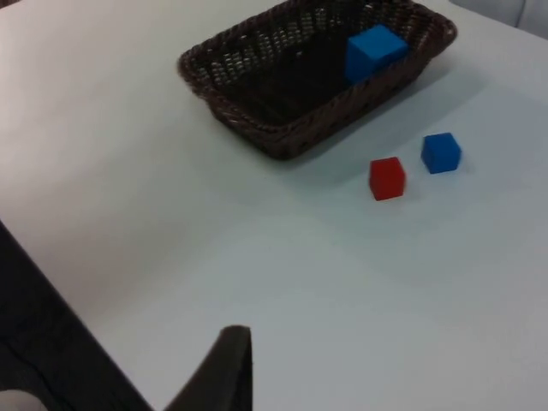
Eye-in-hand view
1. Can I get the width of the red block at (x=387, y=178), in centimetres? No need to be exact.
4 centimetres
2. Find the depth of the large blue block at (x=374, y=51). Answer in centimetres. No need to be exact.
59 centimetres
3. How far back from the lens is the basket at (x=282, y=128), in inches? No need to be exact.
20 inches
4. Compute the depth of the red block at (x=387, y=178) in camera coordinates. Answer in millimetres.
514 millimetres
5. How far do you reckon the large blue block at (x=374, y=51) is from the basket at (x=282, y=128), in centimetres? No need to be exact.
16 centimetres
